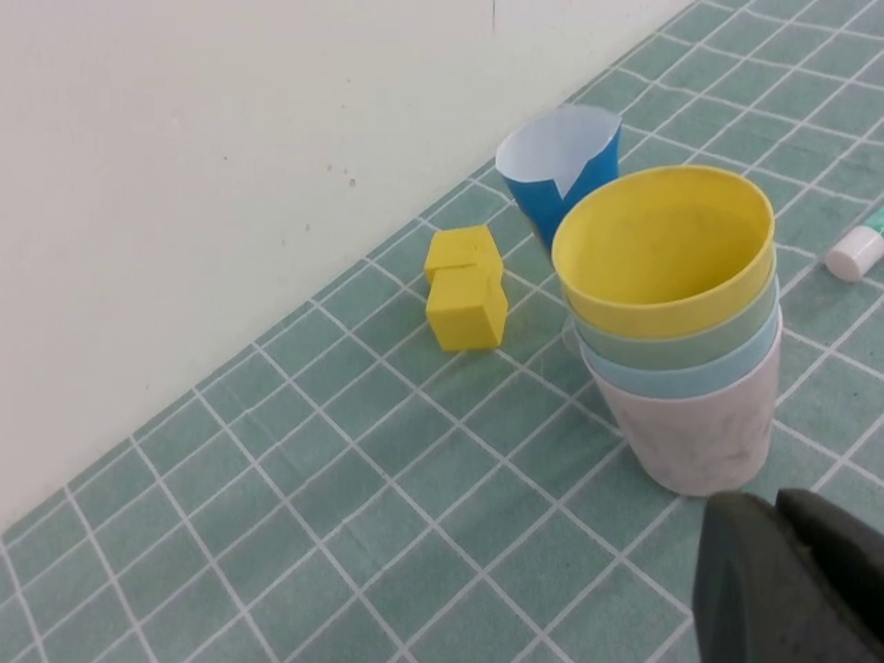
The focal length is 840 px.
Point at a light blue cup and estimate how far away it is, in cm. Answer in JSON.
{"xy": [560, 158], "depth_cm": 39.7}
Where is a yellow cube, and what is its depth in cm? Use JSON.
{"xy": [467, 307], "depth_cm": 47.7}
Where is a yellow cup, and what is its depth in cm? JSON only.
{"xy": [665, 252], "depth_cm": 35.7}
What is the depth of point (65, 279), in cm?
49.2
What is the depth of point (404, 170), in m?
0.602
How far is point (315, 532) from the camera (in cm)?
44.8
